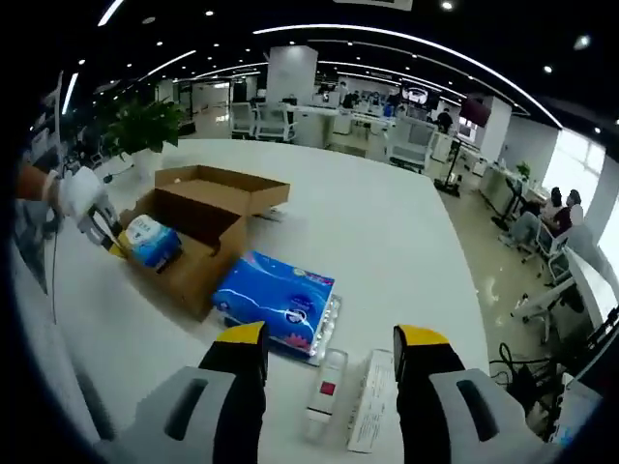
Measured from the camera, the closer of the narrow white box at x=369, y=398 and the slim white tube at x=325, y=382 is the narrow white box.
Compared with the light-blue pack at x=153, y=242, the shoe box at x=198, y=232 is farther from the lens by 99 mm.
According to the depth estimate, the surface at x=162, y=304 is 245 mm from the camera.
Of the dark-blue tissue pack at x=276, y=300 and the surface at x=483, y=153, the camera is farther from the surface at x=483, y=153.
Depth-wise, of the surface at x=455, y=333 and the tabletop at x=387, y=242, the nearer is the surface at x=455, y=333.
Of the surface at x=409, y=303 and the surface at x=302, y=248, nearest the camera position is the surface at x=409, y=303.
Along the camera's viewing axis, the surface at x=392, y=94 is 3931 mm out.
